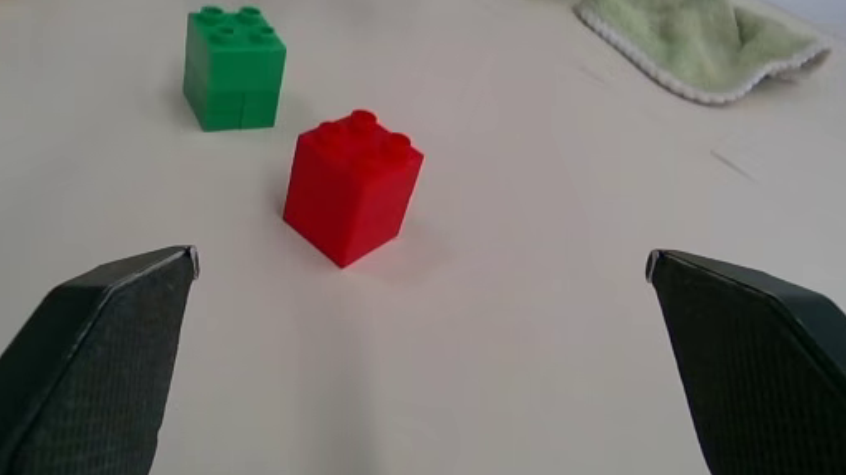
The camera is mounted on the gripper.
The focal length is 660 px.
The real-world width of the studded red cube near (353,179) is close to 4.1 cm.
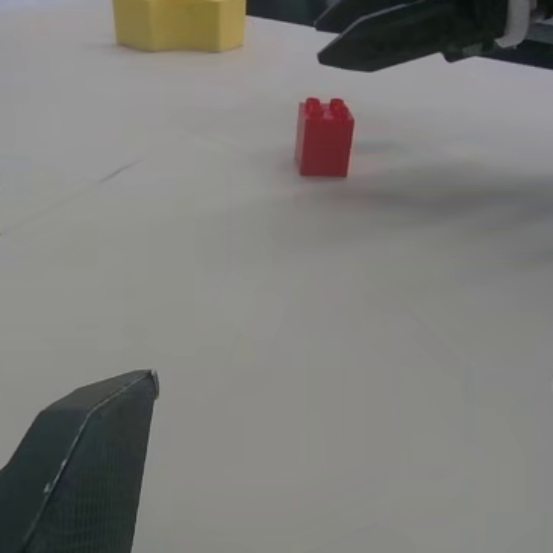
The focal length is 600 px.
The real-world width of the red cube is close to 3.3 cm.
